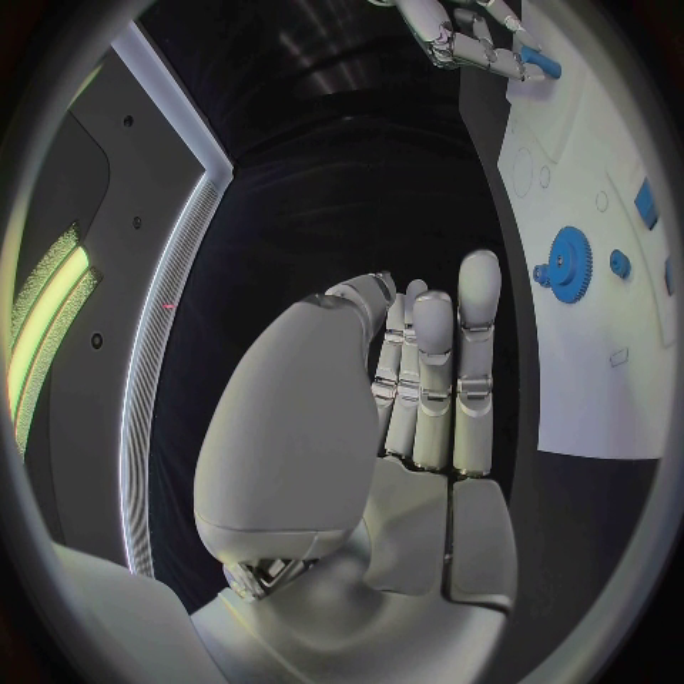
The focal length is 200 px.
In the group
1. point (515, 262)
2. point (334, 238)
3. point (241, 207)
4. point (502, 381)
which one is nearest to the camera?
point (515, 262)

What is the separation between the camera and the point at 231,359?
2.661ft

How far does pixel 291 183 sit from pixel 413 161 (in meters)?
0.677

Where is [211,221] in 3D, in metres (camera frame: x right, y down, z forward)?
(-1.041, -0.759, 1.196)

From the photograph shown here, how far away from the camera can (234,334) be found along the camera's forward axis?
835mm

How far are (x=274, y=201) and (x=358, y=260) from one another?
0.662 meters

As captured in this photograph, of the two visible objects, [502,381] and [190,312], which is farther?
[190,312]

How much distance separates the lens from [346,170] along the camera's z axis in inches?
33.24

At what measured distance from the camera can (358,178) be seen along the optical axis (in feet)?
2.652

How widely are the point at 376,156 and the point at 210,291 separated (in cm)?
109.8

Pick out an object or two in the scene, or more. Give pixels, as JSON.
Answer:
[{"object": "gear", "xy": [569, 262]}]

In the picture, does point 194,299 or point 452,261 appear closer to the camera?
point 452,261

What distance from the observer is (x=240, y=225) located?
102.9 cm

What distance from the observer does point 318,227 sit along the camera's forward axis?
81.3cm

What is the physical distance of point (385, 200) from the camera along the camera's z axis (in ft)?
2.404

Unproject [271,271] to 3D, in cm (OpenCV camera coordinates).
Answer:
(-34.2, -26.6, 84.4)

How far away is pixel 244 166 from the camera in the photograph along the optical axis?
1.261 metres

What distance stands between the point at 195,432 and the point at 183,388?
0.247 meters
